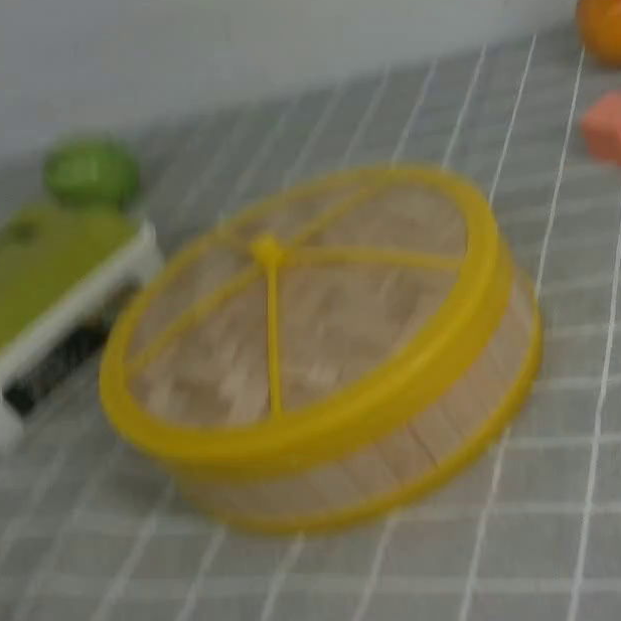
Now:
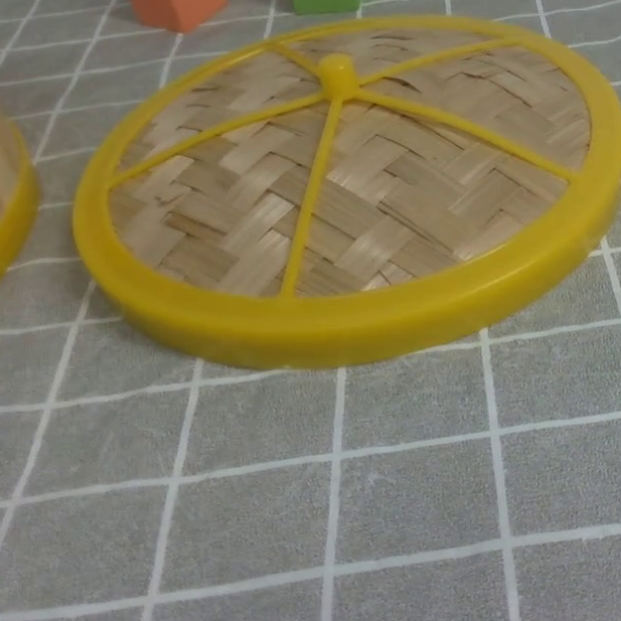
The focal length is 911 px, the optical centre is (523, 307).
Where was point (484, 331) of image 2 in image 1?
out of view
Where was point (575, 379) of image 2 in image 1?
out of view
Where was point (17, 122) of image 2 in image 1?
[516, 254]
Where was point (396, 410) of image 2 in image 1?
out of view
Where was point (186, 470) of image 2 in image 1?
out of view
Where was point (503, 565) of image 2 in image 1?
out of view
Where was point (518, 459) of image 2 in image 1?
out of view
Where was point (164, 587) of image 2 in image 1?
out of view
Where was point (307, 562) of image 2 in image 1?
out of view
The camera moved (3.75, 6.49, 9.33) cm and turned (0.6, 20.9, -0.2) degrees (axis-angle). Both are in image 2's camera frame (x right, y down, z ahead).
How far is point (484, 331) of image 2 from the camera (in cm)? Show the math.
Match in image 1: out of view, so can't triangulate
Depth by eye ≈ 32.1 cm
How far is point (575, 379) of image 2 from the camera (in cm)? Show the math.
Match in image 1: out of view, so can't triangulate
Depth by eye ≈ 30.1 cm
